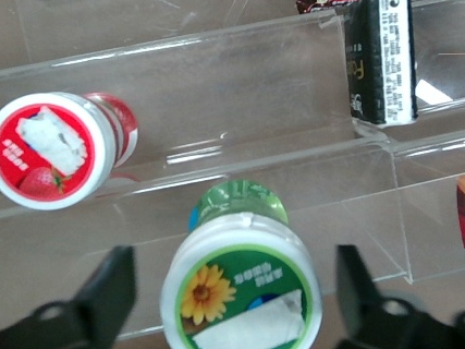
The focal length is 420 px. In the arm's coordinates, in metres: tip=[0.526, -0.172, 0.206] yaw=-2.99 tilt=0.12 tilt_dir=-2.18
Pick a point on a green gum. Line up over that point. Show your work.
Green gum: at (239, 292)
Going straight down, the gripper lands at: (236, 257)
Gap right in the picture ≈ 0.000 m
Gap up in the picture ≈ -0.004 m
Picture right, in the arm's axes = (cos(yaw), sin(yaw)) = (cos(-2.99), sin(-2.99)) = (-0.989, -0.151)
Picture up, in the arm's axes = (-sin(yaw), cos(yaw)) = (0.151, -0.989)
Move = gap right × picture right + gap up × picture up = 0.000 × (-0.989, -0.151) + (-0.004) × (0.151, -0.989) = (-0.001, 0.004) m
New position = tip + move = (0.526, -0.172) + (-0.001, 0.004) = (0.525, -0.168) m
Length of the move = √((-0.001)² + 0.004²) = 0.004 m
Lined up before moving (within 0.02 m)? 0.004 < 0.02, so yes
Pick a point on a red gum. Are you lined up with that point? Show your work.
Red gum: at (57, 148)
Going straight down, the gripper lands at: (236, 257)
Gap right in the picture ≈ -0.080 m
Gap up in the picture ≈ 0.038 m
Picture right, in the arm's axes = (cos(yaw), sin(yaw)) = (cos(-2.99), sin(-2.99)) = (-0.989, -0.151)
Picture up, in the arm's axes = (-sin(yaw), cos(yaw)) = (0.151, -0.989)
Move = gap right × picture right + gap up × picture up = -0.080 × (-0.989, -0.151) + 0.038 × (0.151, -0.989) = (0.085, -0.026) m
New position = tip + move = (0.526, -0.172) + (0.085, -0.026) = (0.611, -0.198) m
Length of the move = √(0.085² + (-0.026)²) = 0.089 m
Lined up (within 0.02 m)? 0.089 ≥ 0.02, so no
